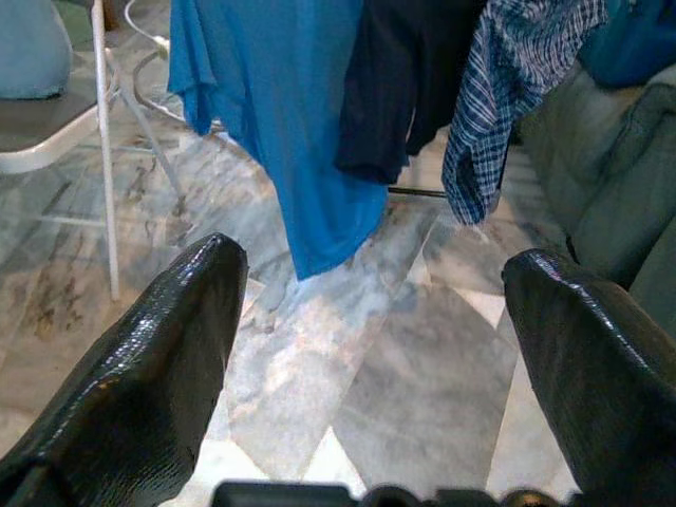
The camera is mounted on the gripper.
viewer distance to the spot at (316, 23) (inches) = 23
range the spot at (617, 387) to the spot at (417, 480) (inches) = 31
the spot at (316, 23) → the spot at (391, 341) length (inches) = 25
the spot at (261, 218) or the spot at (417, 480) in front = spot at (417, 480)
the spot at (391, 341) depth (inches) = 37
